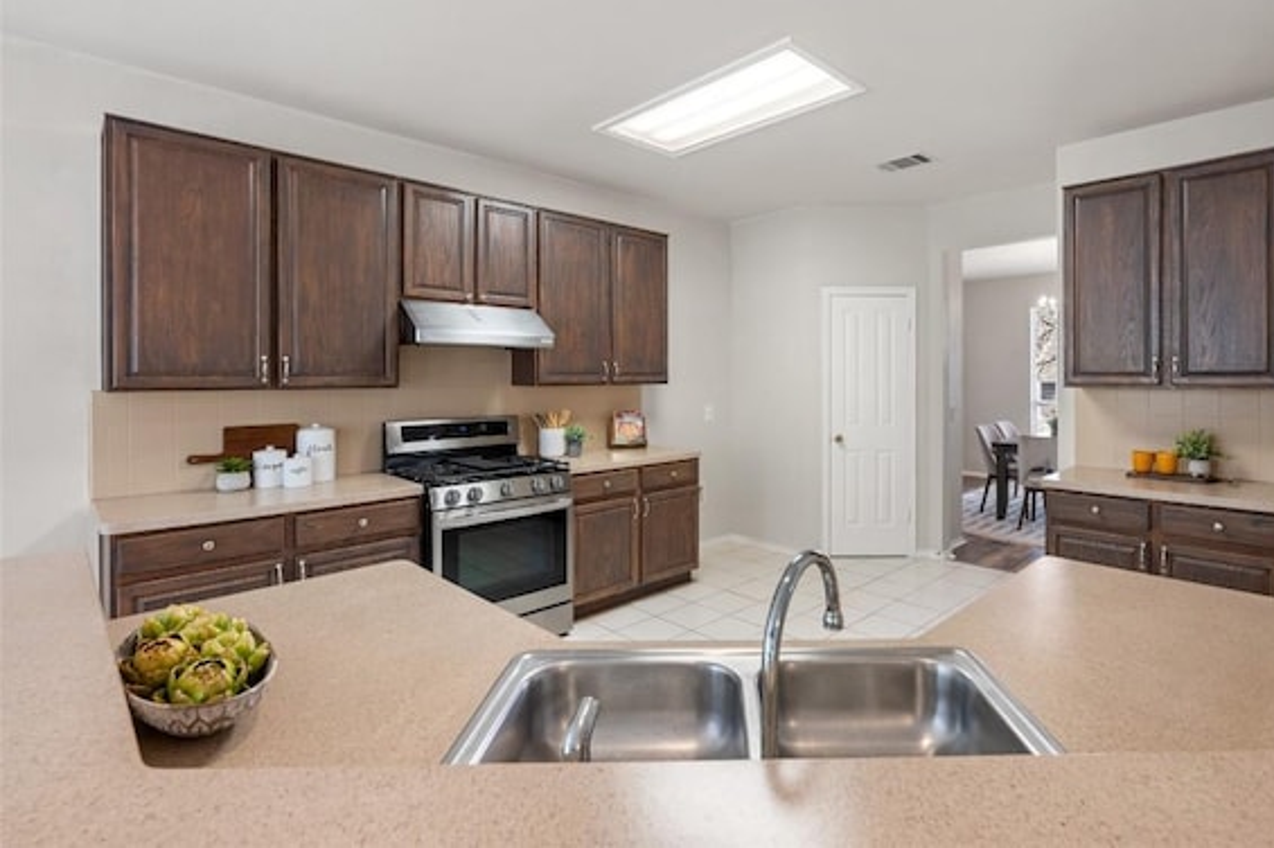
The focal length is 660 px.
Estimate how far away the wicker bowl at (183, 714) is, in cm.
93.4
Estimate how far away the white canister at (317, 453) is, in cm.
316.4
